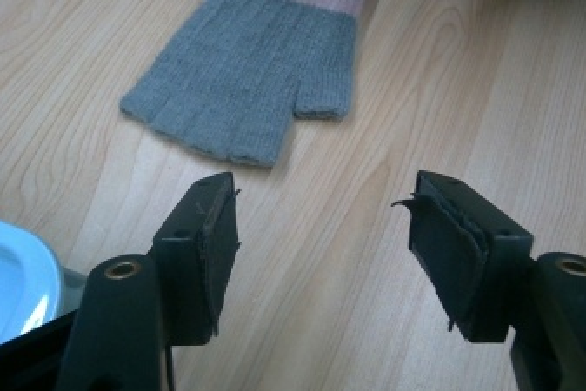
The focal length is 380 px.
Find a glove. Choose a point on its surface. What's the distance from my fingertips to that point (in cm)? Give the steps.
Where the fingertips would meet: pixel (332, 215), depth ≈ 11.2 cm
Glove: pixel (247, 89), depth ≈ 20.2 cm
Ahead = object depth − fingertip depth = 20.2 − 11.2 = 9.0 cm
Right of the fingertips ≈ -3.7 cm
Down from the fingertips ≈ -6.6 cm
Straight-line distance = √(ahead² + right² + down²) = √(9.0² + (-3.7)² + (-6.6)²) = 11.8 cm
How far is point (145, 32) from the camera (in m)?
0.23
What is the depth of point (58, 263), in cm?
9.1
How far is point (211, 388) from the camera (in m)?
0.16
